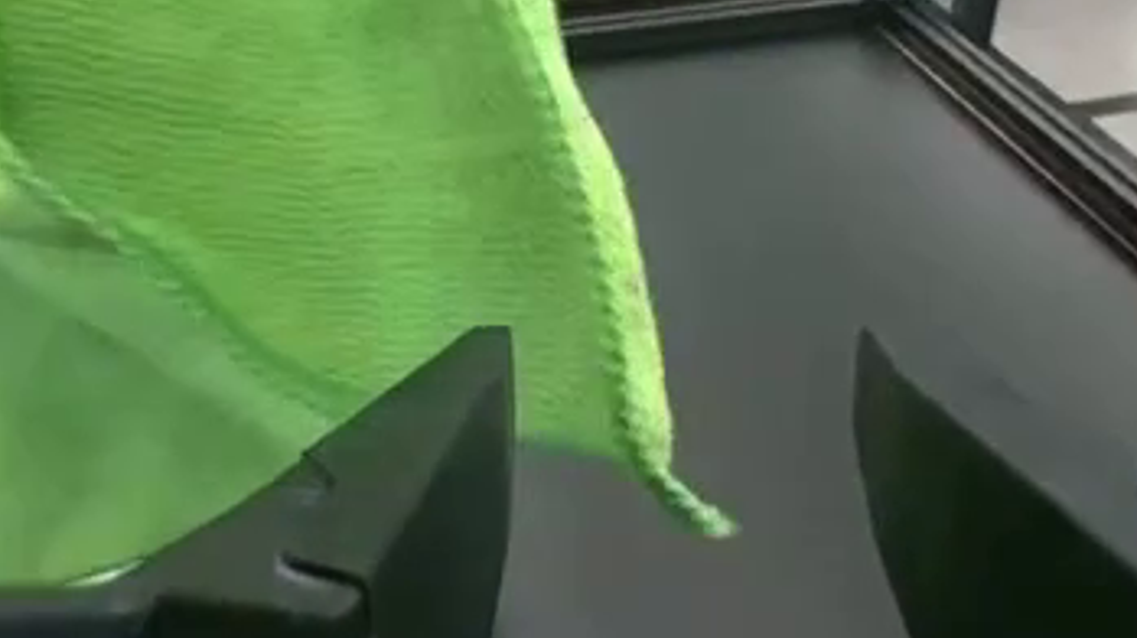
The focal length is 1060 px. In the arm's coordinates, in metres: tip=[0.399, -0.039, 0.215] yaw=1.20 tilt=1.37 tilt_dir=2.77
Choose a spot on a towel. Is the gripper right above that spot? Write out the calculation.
Towel: pixel (197, 86)
Going straight down, the gripper lands: below the picture
Error right in the picture ≈ -0.063 m
Error up in the picture ≈ 0.042 m
Picture right, in the arm's axes = (cos(yaw), sin(yaw)) = (cos(1.20), sin(1.20)) = (0.362, 0.932)
Picture up, in the arm's axes = (-sin(yaw), cos(yaw)) = (-0.932, 0.362)
Move = error right * picture right + error up * picture up = -0.063 * (0.362, 0.932) + 0.042 * (-0.932, 0.362) = (-0.062, -0.044) m
New position = tip + move = (0.399, -0.039) + (-0.062, -0.044) = (0.337, -0.083) m
Length of the move = sqrt((-0.062)^2 + (-0.044)^2) = 0.076 m
Lined up (within 0.02 m)? 0.076 >= 0.02, so no
